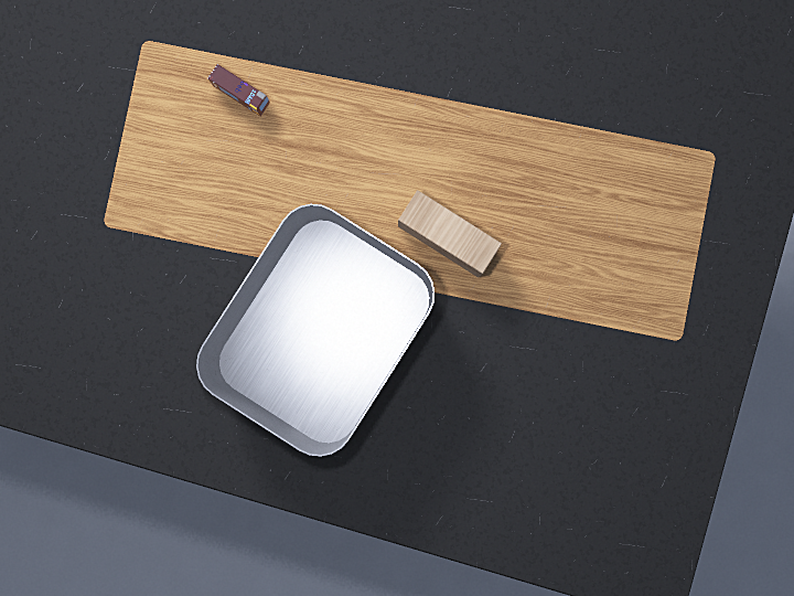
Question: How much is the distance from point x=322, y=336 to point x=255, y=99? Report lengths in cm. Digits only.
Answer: 26.9

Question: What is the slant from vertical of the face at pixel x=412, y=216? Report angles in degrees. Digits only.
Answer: 90

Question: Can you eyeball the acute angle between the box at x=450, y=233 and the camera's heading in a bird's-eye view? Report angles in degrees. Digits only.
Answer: 57

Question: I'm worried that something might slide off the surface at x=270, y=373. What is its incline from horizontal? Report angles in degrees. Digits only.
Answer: 0

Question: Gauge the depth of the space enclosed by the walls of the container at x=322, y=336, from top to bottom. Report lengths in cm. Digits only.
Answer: 11.2

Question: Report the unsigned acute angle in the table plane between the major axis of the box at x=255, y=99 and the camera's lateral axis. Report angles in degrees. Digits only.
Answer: 33

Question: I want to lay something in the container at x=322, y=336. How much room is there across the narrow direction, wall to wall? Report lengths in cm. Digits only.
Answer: 17.0

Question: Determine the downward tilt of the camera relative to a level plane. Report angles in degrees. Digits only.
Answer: 87

